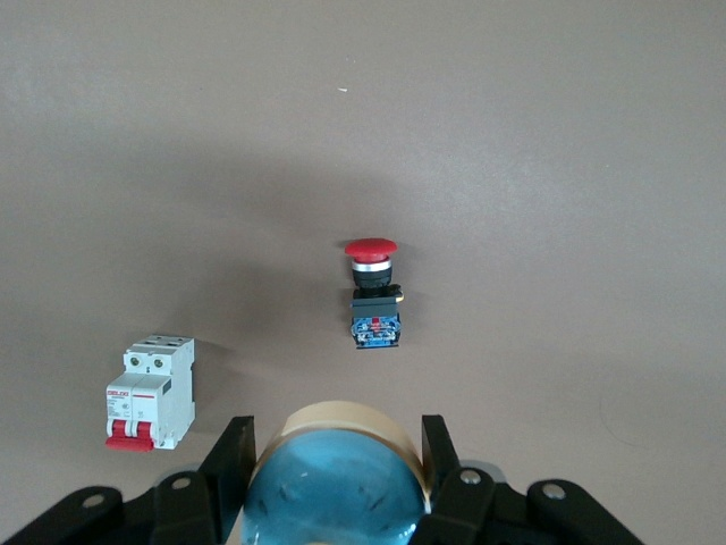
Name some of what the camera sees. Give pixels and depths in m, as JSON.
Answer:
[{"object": "red mushroom push button", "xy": [374, 298], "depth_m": 0.320}, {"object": "white circuit breaker", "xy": [151, 390], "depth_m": 0.300}]

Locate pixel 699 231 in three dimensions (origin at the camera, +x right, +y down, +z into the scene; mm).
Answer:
(255, -33, 332)

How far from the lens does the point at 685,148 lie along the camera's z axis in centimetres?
32.1

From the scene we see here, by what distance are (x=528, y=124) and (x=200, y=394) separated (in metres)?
0.336

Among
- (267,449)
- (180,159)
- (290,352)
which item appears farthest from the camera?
(290,352)

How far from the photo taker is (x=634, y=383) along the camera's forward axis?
35.7cm

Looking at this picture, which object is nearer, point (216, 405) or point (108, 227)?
point (108, 227)

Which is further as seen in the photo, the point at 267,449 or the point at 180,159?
the point at 180,159

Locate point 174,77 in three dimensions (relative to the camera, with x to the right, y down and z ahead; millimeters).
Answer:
(-140, -143, 318)

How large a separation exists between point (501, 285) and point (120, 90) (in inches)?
12.68

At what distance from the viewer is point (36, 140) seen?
12.92 inches

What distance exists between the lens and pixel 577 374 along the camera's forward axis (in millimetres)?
356

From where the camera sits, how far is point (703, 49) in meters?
0.308

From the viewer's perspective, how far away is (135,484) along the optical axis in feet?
1.262

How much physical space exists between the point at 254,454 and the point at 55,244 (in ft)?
0.958

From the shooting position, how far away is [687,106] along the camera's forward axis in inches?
12.40

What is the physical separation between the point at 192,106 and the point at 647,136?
1.101 feet

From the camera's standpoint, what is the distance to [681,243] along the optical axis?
0.334 metres
